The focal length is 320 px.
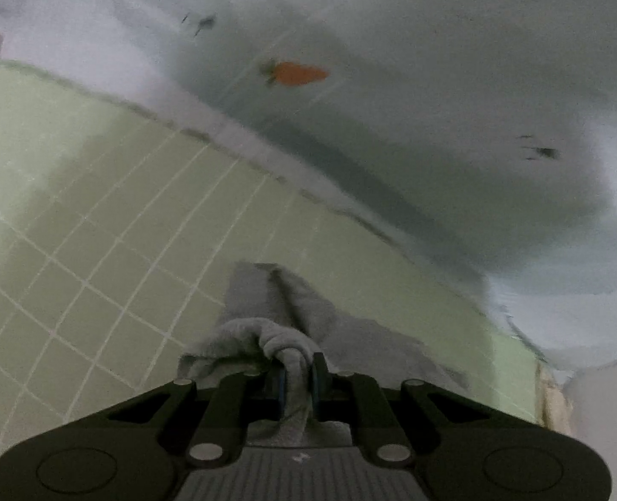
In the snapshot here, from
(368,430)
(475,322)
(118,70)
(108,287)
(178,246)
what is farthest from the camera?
(475,322)

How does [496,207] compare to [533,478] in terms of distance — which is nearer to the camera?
[533,478]

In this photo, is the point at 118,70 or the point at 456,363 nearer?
the point at 118,70

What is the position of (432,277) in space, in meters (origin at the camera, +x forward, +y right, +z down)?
(0.443, 0.184, 0.038)

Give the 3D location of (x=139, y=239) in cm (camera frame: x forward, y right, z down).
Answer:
(22.2, -13.1, -1.1)

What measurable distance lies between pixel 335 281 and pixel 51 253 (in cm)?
25.8

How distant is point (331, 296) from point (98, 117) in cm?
30.4

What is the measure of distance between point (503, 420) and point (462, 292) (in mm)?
461

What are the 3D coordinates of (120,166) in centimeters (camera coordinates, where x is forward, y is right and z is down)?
(24.2, -16.9, -7.9)

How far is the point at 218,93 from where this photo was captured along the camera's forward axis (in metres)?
0.337

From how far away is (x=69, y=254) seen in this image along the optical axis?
0.182m

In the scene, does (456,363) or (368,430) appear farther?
(456,363)

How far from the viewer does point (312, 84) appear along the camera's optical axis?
31.9 centimetres

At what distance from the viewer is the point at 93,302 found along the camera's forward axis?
0.178 m

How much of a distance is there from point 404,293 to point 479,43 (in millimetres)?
308

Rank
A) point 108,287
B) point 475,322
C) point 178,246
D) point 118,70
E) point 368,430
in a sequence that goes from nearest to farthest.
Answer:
point 368,430, point 108,287, point 178,246, point 118,70, point 475,322

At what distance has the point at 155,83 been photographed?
1.018 feet

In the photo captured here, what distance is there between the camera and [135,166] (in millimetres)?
251

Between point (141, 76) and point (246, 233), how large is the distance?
0.809 ft

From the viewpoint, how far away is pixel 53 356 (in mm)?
144

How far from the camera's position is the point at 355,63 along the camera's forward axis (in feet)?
0.955

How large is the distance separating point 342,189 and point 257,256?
0.196 metres

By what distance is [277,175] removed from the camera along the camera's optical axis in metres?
0.359
